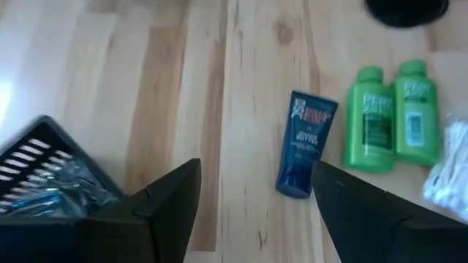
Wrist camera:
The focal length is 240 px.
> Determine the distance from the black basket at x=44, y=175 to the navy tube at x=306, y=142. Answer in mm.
approx 218mm
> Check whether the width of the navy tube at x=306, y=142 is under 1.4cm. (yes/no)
no
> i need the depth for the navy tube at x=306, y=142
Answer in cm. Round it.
Depth: 20cm.
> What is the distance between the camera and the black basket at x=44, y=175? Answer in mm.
About 191mm.
